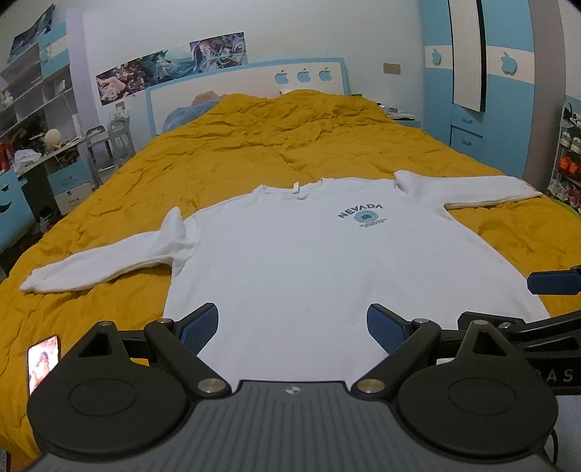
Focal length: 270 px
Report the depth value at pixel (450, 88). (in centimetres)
161.1 centimetres

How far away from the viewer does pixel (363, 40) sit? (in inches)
65.4 inches

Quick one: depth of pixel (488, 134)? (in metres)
1.383 metres

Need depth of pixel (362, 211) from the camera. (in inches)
20.7 inches

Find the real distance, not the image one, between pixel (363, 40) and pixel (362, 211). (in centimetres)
197.0 centimetres

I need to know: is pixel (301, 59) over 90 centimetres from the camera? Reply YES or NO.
YES

